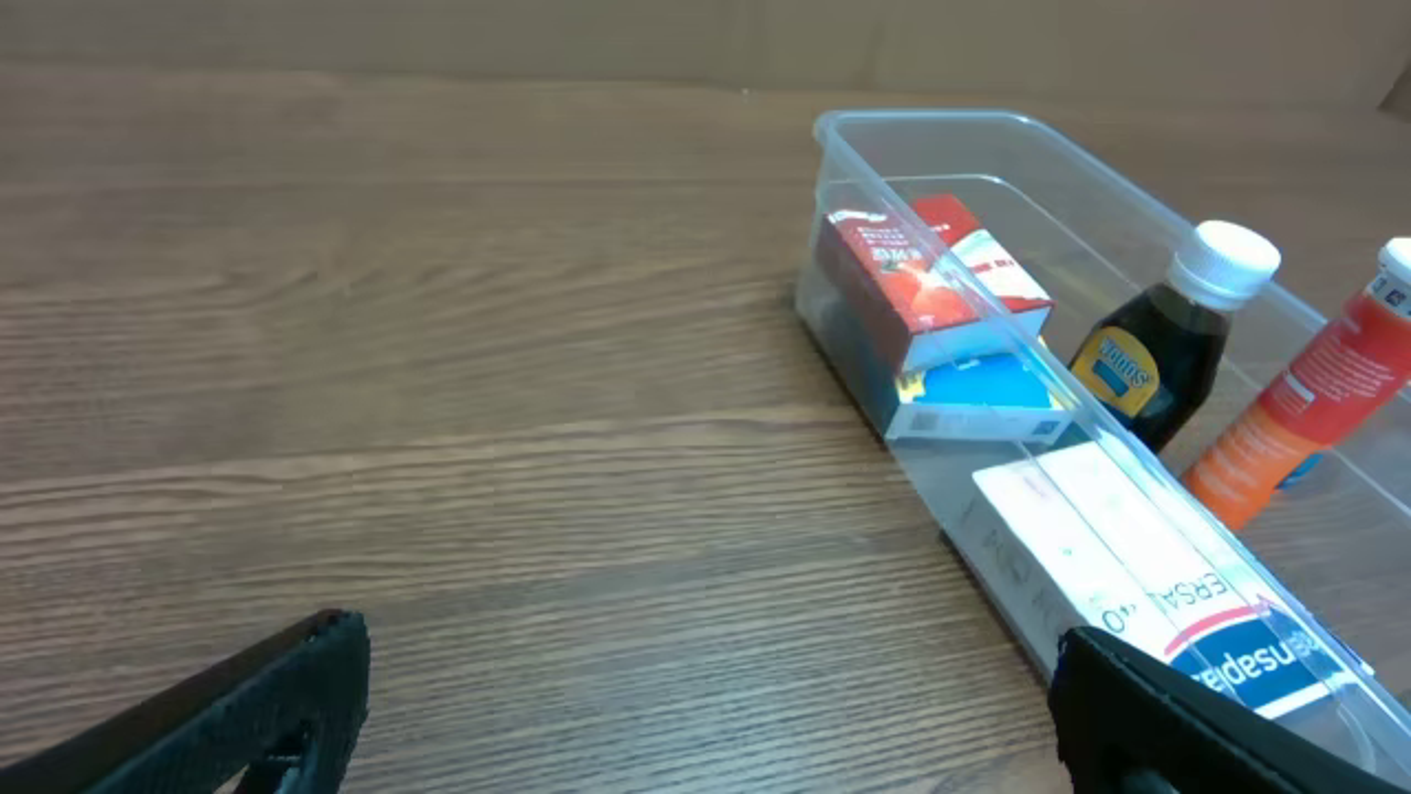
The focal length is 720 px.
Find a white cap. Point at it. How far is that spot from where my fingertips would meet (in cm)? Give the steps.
Where the fingertips would meet: at (701, 652), depth ≈ 9.5 cm
White cap: at (1226, 256), depth ≈ 25.1 cm
Forward = object depth − fingertip depth = 25.1 − 9.5 = 15.6 cm
Right of the fingertips ≈ 18.4 cm
Down from the fingertips ≈ -8.4 cm
Total distance = √(forward² + right² + down²) = √(15.6² + 18.4² + (-8.4)²) = 25.5 cm
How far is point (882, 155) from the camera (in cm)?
33.9
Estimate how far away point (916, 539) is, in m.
0.288
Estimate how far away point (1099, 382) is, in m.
0.304
